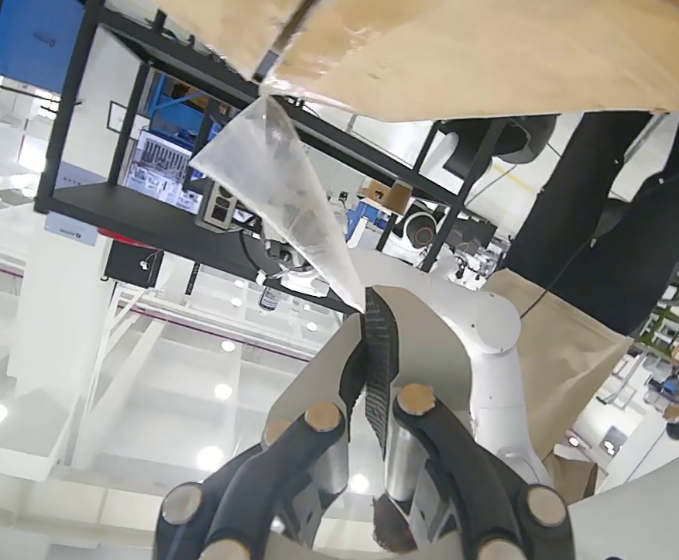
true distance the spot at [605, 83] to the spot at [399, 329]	115 millimetres.
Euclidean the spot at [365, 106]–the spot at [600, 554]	497 millimetres.
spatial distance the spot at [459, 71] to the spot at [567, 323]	847 millimetres.
